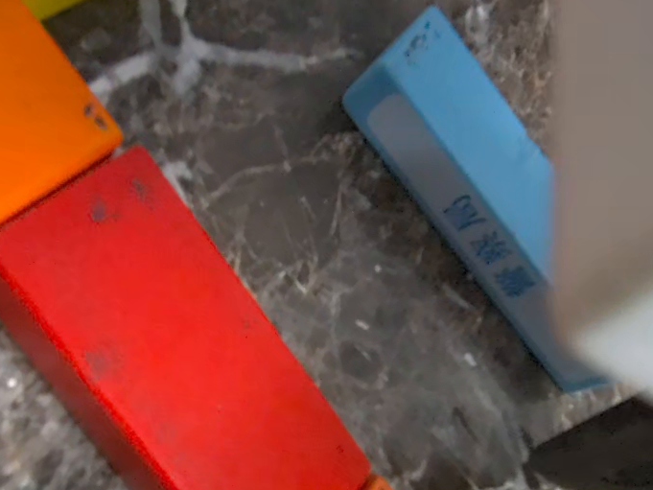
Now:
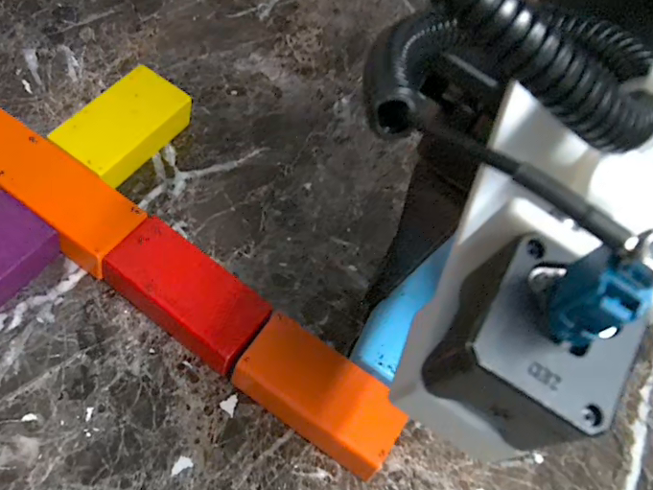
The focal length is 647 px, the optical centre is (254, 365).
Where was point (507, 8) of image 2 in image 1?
moved
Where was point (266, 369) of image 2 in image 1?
out of view
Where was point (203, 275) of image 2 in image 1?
[237, 352]
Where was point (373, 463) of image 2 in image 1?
out of view
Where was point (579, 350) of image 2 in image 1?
moved
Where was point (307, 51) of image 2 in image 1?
out of view
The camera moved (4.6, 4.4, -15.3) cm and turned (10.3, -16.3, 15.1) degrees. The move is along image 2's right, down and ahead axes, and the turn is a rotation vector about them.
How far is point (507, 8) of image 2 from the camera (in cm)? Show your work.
Match in image 1: it moved, so can't triangulate
Estimated depth ≈ 10.4 cm
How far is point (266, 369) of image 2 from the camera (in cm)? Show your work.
Match in image 1: out of view, so can't triangulate
Estimated depth ≈ 23.1 cm
